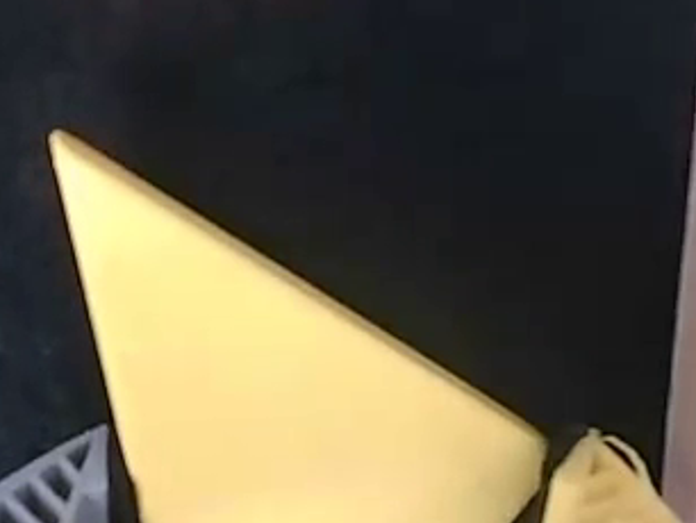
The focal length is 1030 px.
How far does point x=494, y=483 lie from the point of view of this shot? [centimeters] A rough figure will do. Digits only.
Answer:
12
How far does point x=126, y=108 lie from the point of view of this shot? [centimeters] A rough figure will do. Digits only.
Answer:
11
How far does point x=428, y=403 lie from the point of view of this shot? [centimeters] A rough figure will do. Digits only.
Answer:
11
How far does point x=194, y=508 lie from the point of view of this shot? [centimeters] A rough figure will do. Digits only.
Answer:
11
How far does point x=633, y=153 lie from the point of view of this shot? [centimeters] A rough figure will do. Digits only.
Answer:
12
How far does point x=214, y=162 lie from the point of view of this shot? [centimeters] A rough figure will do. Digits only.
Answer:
11
